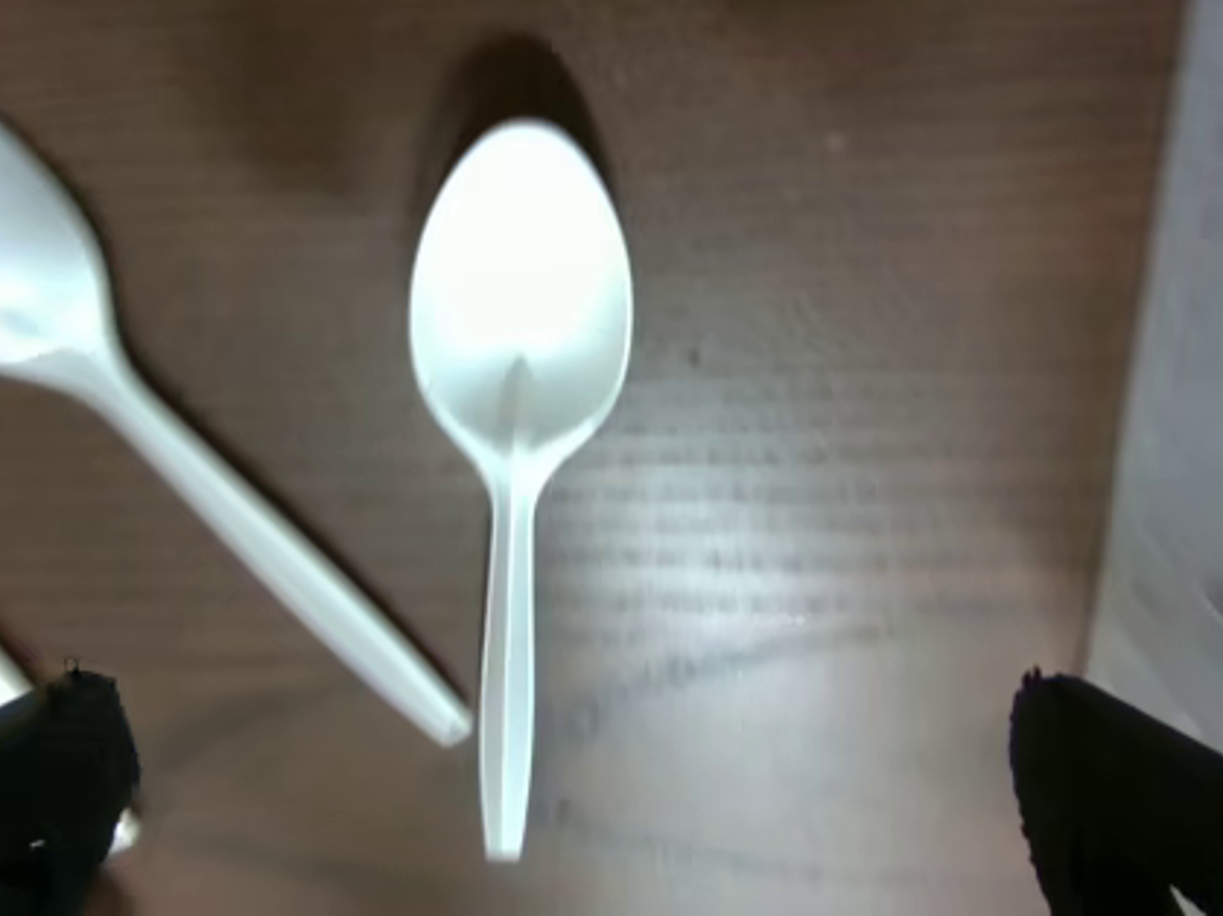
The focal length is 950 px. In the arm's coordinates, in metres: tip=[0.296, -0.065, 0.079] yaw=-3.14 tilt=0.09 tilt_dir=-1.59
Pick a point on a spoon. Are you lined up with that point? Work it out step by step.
Spoon: pixel (523, 258)
Where the gripper would land: (553, 425)
Offset right in the picture ≈ -0.005 m
Offset up in the picture ≈ 0.031 m
Picture right, in the arm's axes = (cos(yaw), sin(yaw)) = (cos(-3.14), sin(-3.14)) = (-1.000, -0.002)
Picture up, in the arm's axes = (-sin(yaw), cos(yaw)) = (0.002, -1.000)
Move = offset right × picture right + offset up × picture up = -0.005 × (-1.000, -0.002) + 0.031 × (0.002, -1.000) = (0.005, -0.031) m
Goal = tip + move = (0.296, -0.065) + (0.005, -0.031) = (0.301, -0.096) m
Distance to move = √(0.005² + (-0.031)²) = 0.031 m
Lined up (within 0.02 m)? 0.031 ≥ 0.02, so no
